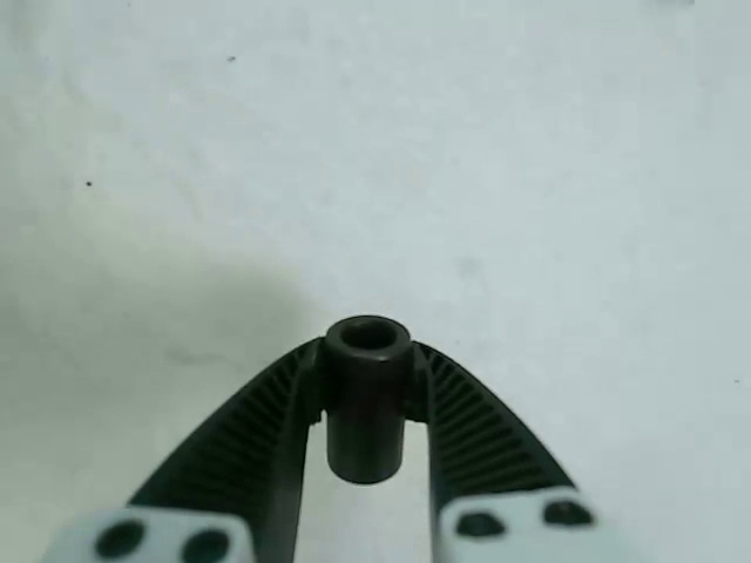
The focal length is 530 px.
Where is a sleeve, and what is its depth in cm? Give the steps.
Position in the image: (365, 411)
Edges: (369, 316), (369, 483)
Size in the image = 483 - 316 = 167 px
Real size: about 4.0 cm
Depth = focal length * real size / size in the image = 530 * 4.0 / 167 = 12.7 cm
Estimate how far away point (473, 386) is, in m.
0.108
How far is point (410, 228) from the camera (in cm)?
15.5
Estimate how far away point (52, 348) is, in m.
0.140
